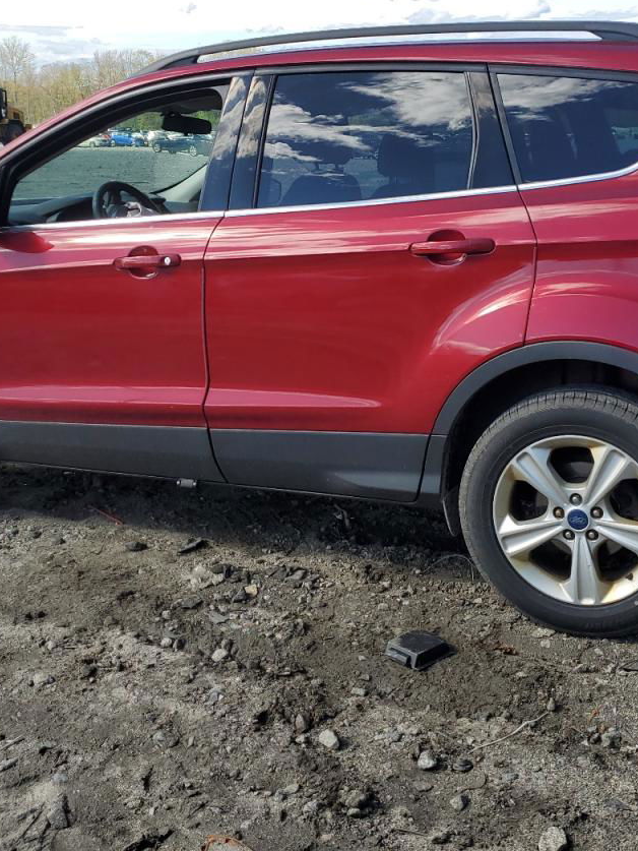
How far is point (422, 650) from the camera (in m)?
3.51
